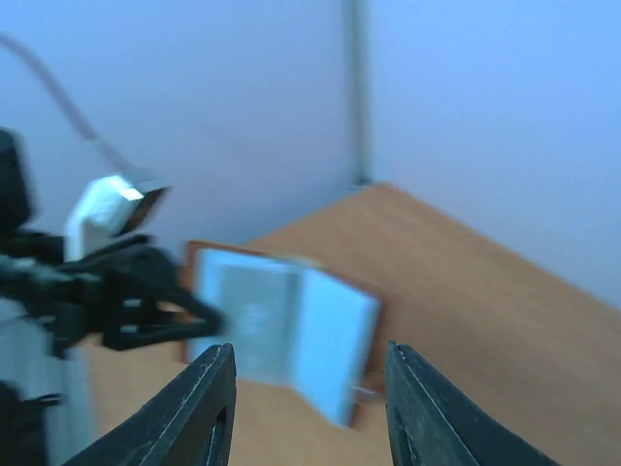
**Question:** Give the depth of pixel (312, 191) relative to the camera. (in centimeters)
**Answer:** Depth: 93 cm.

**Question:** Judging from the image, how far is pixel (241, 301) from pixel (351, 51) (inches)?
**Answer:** roughly 27 in

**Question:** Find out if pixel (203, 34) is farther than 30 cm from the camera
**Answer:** yep

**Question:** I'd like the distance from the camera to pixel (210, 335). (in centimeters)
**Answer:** Somewhere near 28 cm.

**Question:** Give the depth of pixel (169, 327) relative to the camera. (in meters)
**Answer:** Its depth is about 0.28 m.

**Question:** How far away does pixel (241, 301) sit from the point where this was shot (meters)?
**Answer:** That's 0.27 m.

